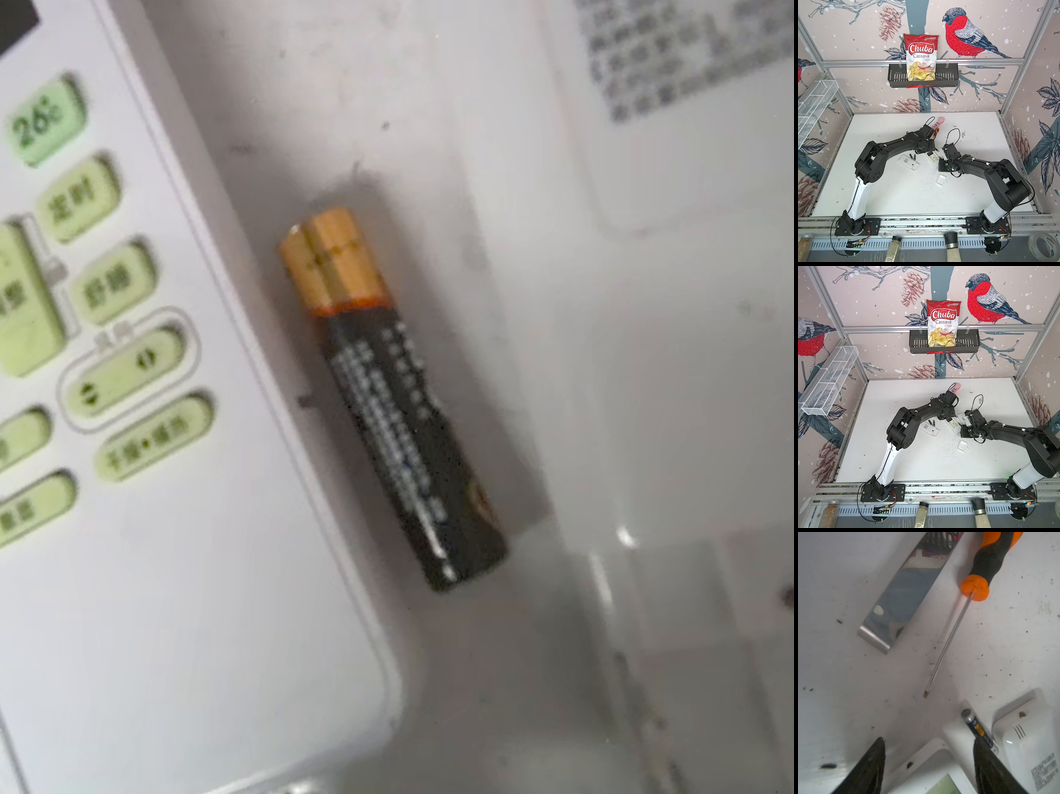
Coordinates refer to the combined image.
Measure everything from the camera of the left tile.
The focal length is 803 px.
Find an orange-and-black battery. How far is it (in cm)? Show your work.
Location: (396, 406)
Opposite edges: (305, 220), (477, 578)
Span in the image = √((477 − 305)² + (578 − 220)²) = 397 px
True span ≈ 4.3 cm
Depth = focal length × true span / span in the image = 803 × 4.3 / 397 = 8.7 cm
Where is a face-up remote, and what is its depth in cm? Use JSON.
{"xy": [34, 321], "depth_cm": 9.8}
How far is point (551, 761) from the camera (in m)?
0.10
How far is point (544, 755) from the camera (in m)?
0.10
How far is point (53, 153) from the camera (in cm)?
9.6
